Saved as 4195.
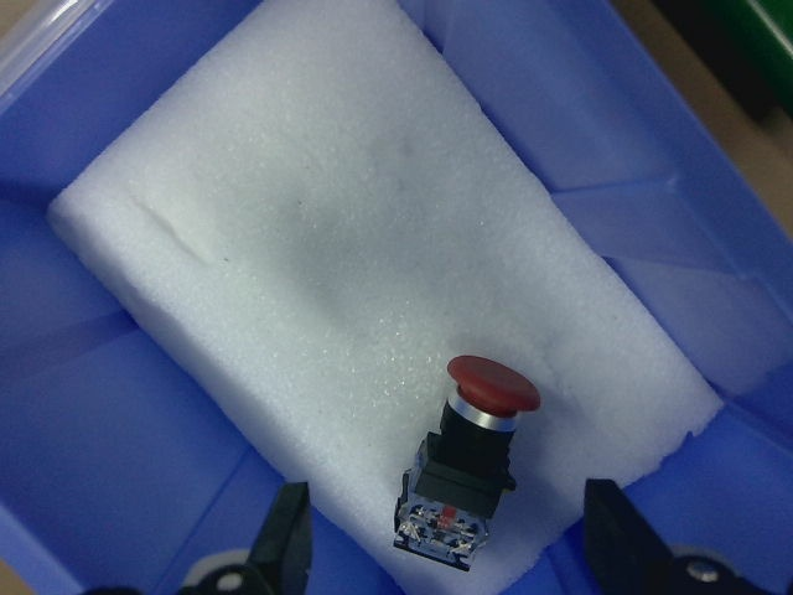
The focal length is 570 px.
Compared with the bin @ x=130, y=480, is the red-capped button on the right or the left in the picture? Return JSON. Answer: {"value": "right"}
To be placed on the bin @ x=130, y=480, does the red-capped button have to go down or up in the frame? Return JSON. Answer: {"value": "down"}
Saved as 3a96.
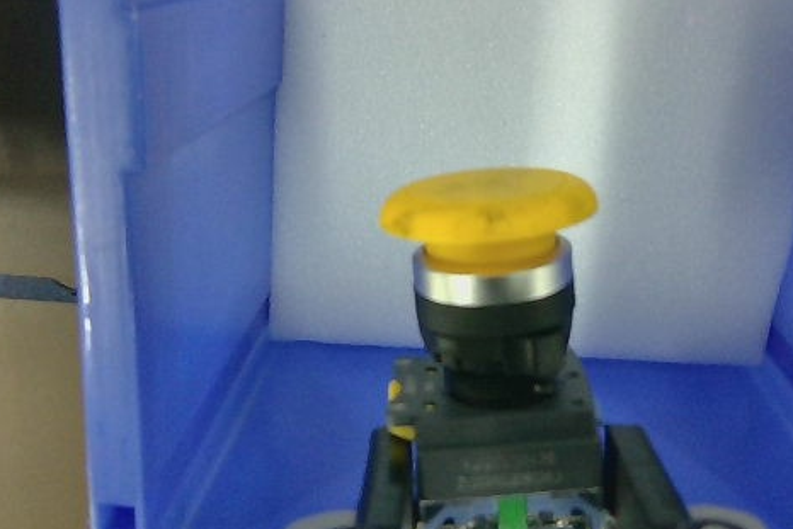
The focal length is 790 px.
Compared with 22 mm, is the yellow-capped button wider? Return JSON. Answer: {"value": true}
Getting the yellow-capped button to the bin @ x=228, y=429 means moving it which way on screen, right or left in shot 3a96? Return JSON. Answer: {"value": "left"}
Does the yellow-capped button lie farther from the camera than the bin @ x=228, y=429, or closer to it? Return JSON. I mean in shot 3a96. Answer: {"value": "closer"}
